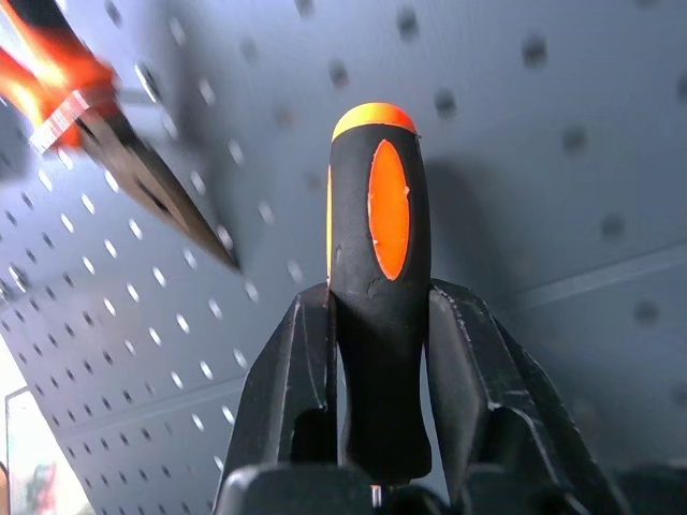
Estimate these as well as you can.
- Given the screwdriver seen at (375, 267) and the spot at (558, 221), return the one farther from the camera.
- the spot at (558, 221)
- What is the distance between the camera and the spot at (409, 103) in metres?
- 0.131 metres
- Verify: the spot at (361, 61) has smaller depth from the camera than the spot at (69, 460). (Y/N)
- Y
- Quick one: depth of the spot at (346, 207) in metres?
- 0.090 metres
